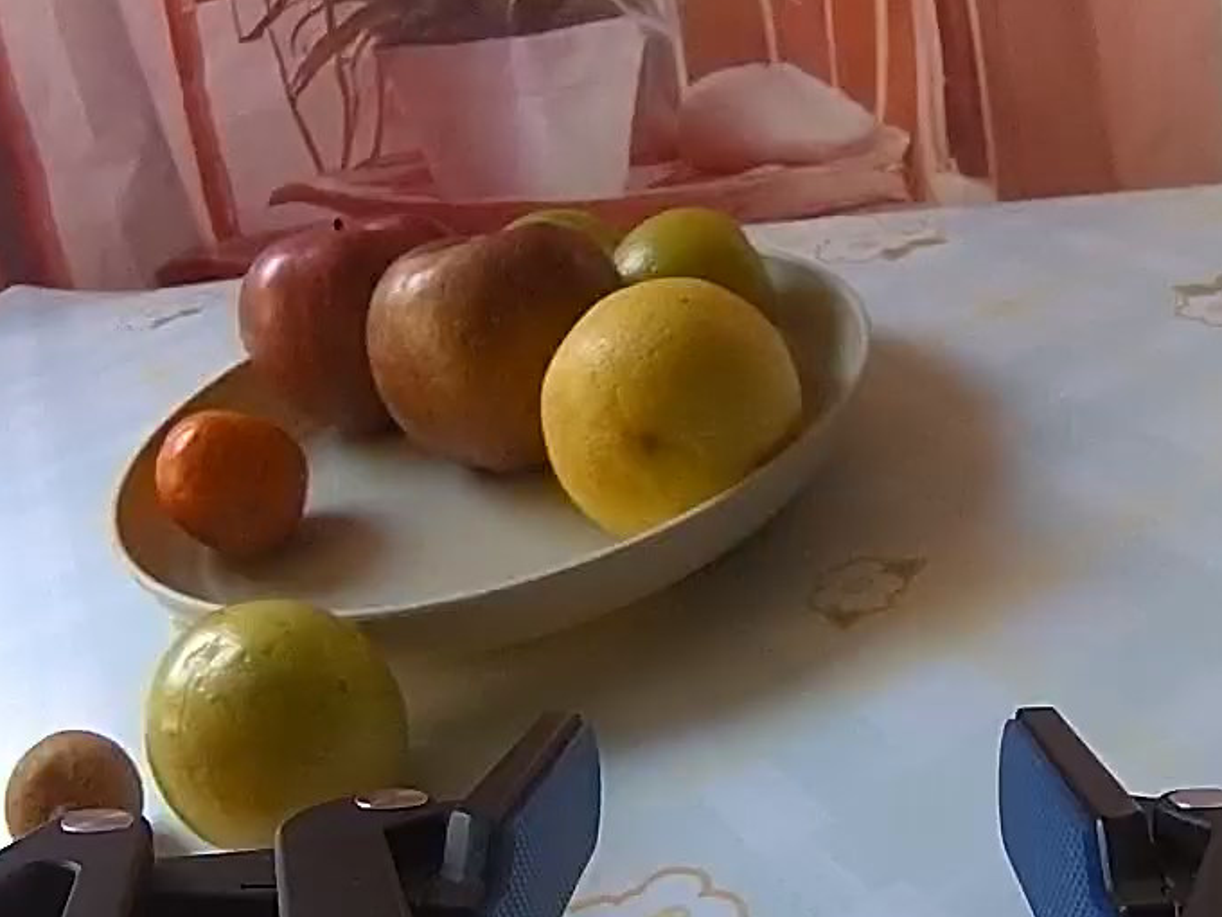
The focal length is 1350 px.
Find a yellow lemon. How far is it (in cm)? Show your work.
Position in the image: (674, 387)
Opposite edges: (552, 470), (771, 324)
Span in pixels = √((771 - 552)² + (470 - 324)²) = 263 px
Physical span ≈ 5.6 cm
Depth = focal length × physical span / span in pixels = 1350 × 5.6 / 263 = 28.7 cm
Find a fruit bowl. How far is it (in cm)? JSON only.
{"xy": [425, 549], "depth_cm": 31.4}
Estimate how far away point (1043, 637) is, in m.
0.254
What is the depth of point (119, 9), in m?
0.643
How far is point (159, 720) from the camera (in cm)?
21.6
